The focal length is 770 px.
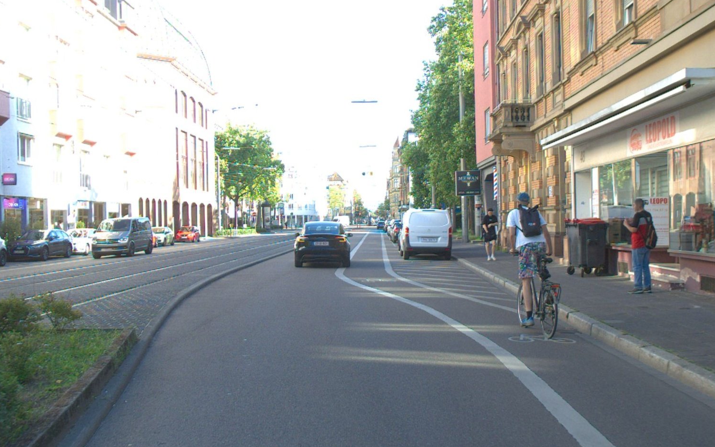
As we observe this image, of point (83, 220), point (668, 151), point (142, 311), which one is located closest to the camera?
point (142, 311)

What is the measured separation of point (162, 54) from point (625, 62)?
5946cm

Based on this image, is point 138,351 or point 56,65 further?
point 56,65

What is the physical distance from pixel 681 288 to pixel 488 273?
7.59 meters

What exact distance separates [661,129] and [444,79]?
118 ft

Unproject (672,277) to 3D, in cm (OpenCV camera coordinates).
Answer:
(630, 102, 1535)

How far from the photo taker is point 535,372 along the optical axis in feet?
26.7

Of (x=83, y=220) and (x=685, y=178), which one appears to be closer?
(x=685, y=178)

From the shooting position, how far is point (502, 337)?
1075cm

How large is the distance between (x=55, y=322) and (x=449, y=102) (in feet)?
141

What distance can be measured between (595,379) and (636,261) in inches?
285

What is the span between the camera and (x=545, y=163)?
26678mm

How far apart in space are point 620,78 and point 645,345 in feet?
30.8

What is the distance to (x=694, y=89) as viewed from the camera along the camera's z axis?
12037 millimetres

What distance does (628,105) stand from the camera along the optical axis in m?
14.4

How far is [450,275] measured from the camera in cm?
2204

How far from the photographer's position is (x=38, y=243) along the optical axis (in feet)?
126

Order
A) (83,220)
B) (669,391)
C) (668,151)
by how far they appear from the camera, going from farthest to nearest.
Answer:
1. (83,220)
2. (668,151)
3. (669,391)

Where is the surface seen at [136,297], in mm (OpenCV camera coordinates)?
(-4405, 1404, 15327)

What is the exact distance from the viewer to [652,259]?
1457 centimetres

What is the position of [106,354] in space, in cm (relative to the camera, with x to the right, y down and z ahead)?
(-248, 124, 761)

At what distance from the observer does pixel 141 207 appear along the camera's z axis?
207 feet

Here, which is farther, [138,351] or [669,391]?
[138,351]
